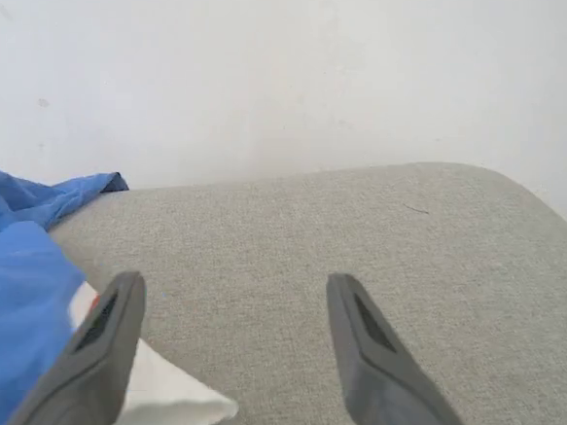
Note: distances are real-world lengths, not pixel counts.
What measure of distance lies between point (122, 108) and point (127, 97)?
0.044 feet

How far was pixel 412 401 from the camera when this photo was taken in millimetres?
74

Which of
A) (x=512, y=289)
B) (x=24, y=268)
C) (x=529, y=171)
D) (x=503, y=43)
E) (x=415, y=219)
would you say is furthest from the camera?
(x=529, y=171)

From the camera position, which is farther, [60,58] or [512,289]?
[60,58]

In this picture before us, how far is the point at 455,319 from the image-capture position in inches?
11.40

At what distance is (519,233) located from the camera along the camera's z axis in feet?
1.220

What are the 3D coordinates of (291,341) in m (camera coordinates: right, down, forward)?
(0.003, 0.072, 0.265)

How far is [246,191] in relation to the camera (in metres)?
0.410

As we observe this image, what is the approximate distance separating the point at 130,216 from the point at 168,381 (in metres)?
0.204

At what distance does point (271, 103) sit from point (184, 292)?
276mm

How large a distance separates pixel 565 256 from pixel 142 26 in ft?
1.310

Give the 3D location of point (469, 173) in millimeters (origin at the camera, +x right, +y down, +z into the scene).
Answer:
(165, -35, 450)

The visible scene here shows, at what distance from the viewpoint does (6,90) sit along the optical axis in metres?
0.453

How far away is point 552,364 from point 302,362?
13.5cm

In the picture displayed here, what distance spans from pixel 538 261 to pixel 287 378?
0.671 ft

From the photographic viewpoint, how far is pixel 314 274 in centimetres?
31.4

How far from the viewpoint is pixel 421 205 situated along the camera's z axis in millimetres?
395

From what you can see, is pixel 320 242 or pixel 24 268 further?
pixel 320 242

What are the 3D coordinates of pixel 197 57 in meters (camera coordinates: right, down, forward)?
(-0.085, -0.152, 0.469)

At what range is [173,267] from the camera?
313mm

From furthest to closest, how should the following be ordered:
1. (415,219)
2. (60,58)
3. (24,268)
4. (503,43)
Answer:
(503,43) → (60,58) → (415,219) → (24,268)

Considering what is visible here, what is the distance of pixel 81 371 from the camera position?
77 millimetres
